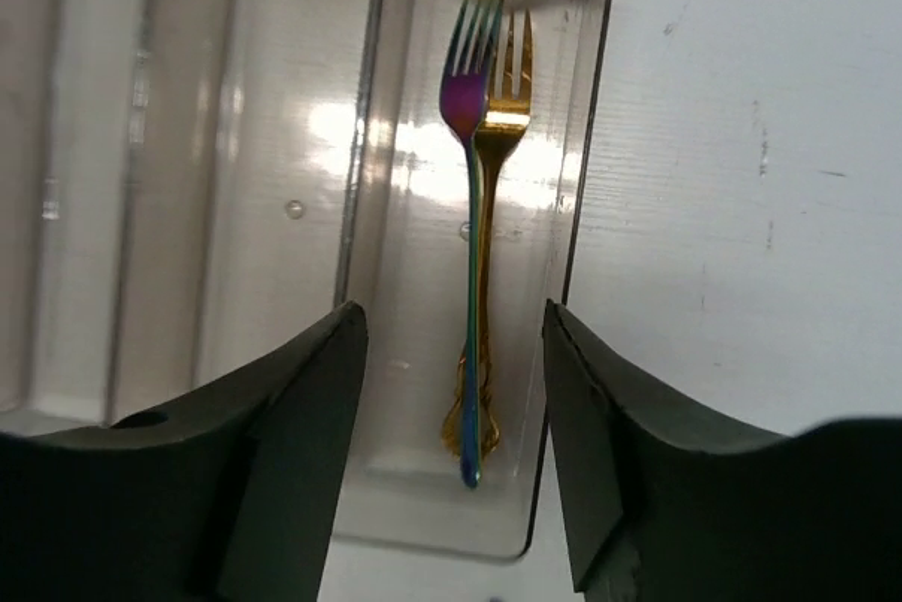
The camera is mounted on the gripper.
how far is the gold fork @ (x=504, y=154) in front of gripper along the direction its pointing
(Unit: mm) 103 mm more.
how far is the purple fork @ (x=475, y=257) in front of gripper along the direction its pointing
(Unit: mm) 76 mm more.
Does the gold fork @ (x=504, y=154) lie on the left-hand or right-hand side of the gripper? For the gold fork @ (x=504, y=154), it's right.
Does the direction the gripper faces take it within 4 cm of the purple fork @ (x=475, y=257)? No
